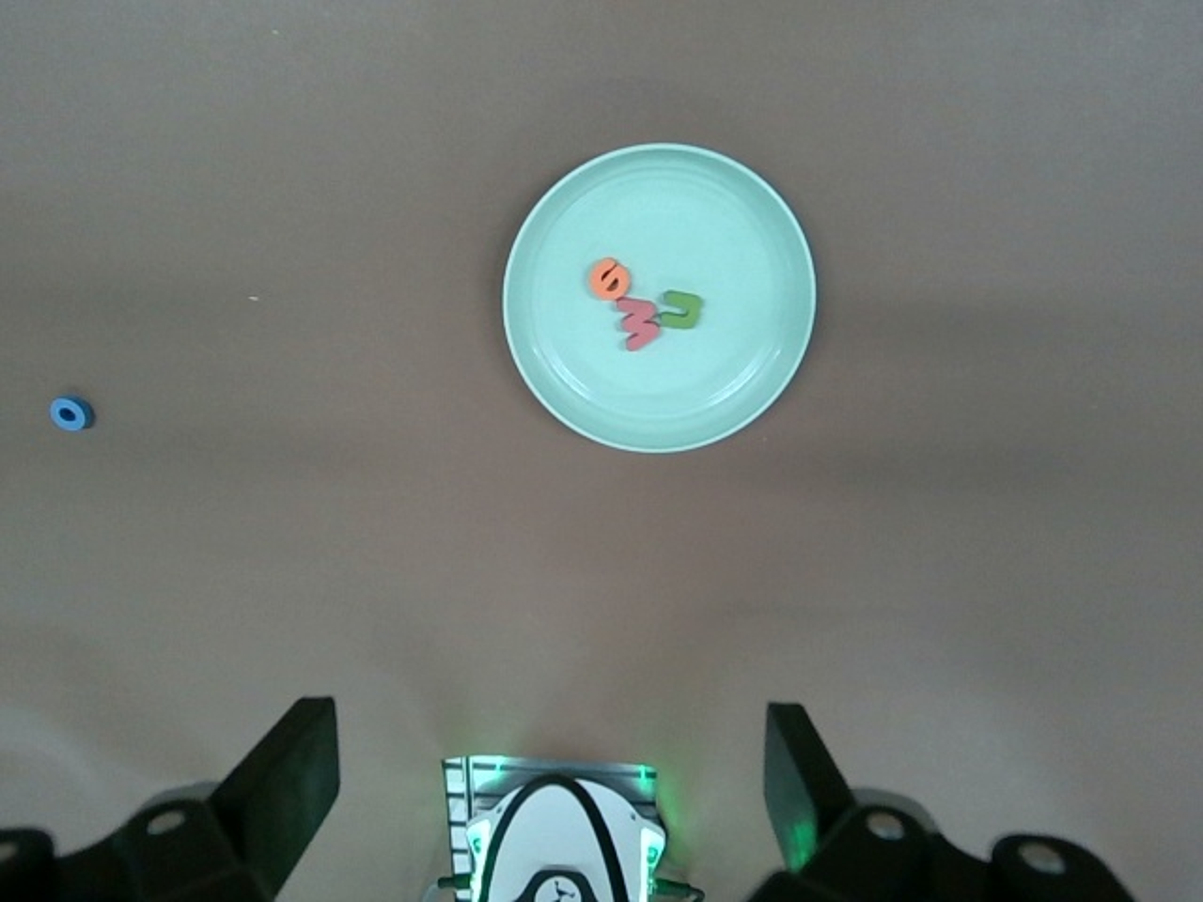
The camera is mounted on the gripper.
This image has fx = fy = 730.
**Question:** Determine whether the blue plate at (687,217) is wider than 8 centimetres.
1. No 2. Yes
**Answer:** 2

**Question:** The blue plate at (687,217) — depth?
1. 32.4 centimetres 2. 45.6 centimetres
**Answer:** 2

